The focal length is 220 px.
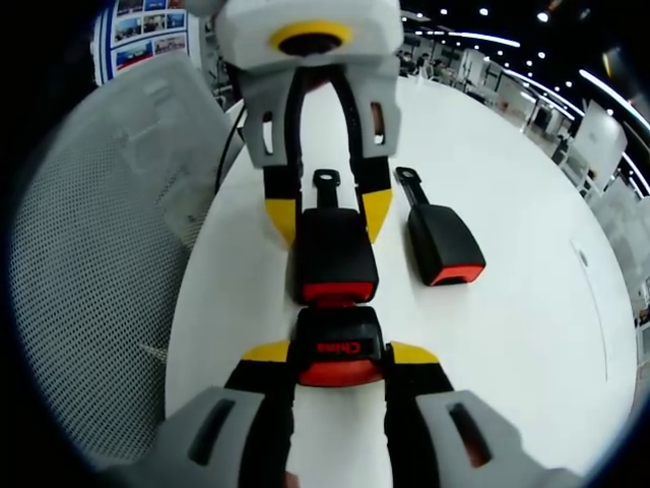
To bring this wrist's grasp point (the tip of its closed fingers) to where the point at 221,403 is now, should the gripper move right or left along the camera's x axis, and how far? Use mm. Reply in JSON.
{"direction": "left", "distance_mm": 40}

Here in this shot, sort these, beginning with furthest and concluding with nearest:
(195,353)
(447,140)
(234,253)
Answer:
(447,140)
(234,253)
(195,353)

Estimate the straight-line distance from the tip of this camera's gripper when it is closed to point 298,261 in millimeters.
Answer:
60

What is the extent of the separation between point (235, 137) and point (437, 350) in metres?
0.350

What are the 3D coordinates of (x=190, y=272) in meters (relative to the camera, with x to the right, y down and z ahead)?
(-0.118, 0.020, 0.152)

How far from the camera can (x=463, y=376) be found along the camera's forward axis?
115 mm

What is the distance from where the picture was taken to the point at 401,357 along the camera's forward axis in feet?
0.287

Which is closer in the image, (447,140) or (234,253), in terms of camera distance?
(234,253)

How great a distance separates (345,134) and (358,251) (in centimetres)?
24.2

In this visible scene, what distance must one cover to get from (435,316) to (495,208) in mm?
198

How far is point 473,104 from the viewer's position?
0.788 meters

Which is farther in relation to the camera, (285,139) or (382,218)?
(382,218)

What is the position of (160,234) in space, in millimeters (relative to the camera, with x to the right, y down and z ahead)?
(-162, -14, 157)

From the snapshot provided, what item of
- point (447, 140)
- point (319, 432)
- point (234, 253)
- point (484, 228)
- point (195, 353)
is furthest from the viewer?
point (447, 140)

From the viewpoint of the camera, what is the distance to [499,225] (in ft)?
0.687

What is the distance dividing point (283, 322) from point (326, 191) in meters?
0.128

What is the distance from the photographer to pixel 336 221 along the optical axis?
0.519 ft

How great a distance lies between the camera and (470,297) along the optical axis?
0.153 meters

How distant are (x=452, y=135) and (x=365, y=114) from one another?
0.387 metres

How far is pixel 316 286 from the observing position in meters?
0.126

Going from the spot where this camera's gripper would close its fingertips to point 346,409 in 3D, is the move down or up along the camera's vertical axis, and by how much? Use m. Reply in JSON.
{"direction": "down", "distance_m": 0.036}

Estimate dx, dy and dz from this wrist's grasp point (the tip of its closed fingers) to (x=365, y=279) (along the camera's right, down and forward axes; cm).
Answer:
(1.6, -4.4, 0.1)

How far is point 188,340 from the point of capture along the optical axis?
12.0 centimetres

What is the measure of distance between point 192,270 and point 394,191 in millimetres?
214

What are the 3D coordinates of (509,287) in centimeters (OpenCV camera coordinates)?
(17.9, 3.8, 15.9)

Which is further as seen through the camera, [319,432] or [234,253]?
[234,253]

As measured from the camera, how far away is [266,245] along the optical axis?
0.172 meters
